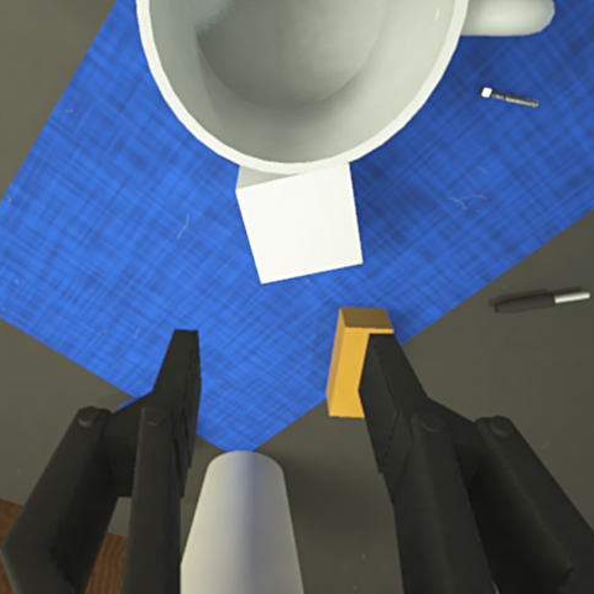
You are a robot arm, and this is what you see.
What is the current distance between the fingertips and the cup @ (241,531)? No need to be exact.
191 mm
How much left-right adjustment before the fingers are lined up with the bolt? No need to be exact.
right 100 mm
Fingertips: closer than 55 mm to the mug @ (311,69)? Return a boolean.
false
What distance is the cube @ (298,220) from the robot's fingertips? No need to be exact.
75 mm
Can you confirm the block @ (352,357) lies to the right of the end effector? Return a boolean.
true
Robot, is point (209,381) under 300 mm from your finger tips? Return a boolean.
true
How far apart are the jaw tips and the plug? No need to be exact.
189 mm
How far would my fingertips travel in a straight line to get to point (255,298)? No need to be exact.
130 mm
